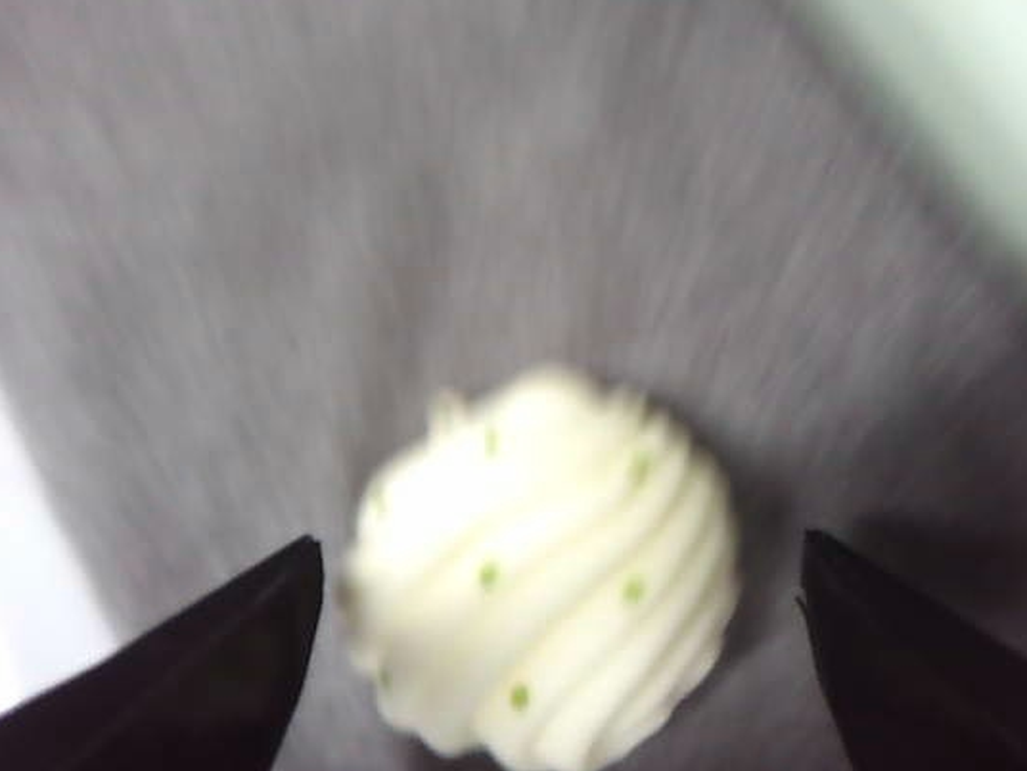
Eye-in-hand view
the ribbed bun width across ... 5.3 cm.
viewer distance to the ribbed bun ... 11.4 cm.
